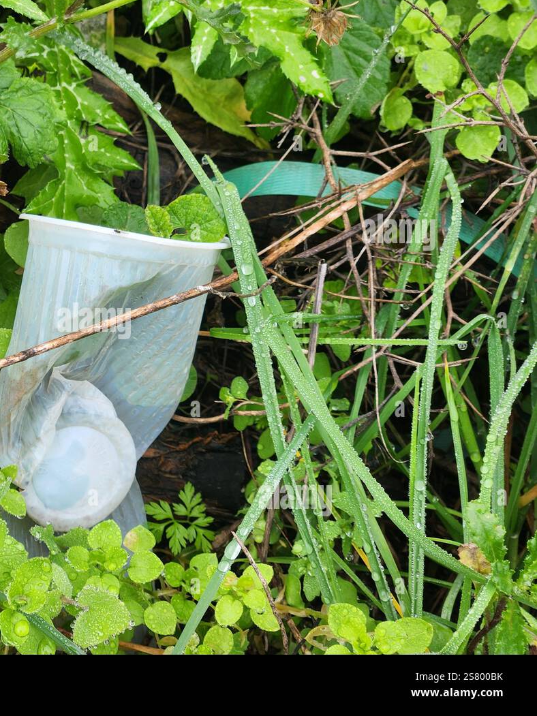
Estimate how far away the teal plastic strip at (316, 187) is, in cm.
66.7
